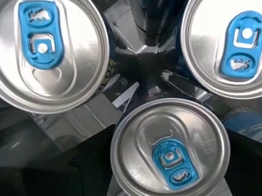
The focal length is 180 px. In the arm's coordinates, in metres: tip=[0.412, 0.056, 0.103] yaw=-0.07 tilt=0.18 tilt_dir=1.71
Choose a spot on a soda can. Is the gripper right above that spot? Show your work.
Soda can: pixel (169, 147)
Going straight down, the gripper lands at: (166, 129)
Error right in the image ≈ 0.000 m
Error up in the image ≈ 0.004 m
Image right, in the arm's axes = (cos(yaw), sin(yaw)) = (cos(-0.07), sin(-0.07)) = (0.998, -0.070)
Image up, in the arm's axes = (-sin(yaw), cos(yaw)) = (0.070, 0.998)
Move = error right × image right + error up × image up = 0.000 × (0.998, -0.070) + 0.004 × (0.070, 0.998) = (0.000, 0.004) m
Goal = tip + move = (0.412, 0.056) + (0.000, 0.004) = (0.412, 0.060) m
Length of the move = √(0.000² + 0.004²) = 0.004 m
Lined up (within 0.02 m)? 0.004 < 0.02, so yes
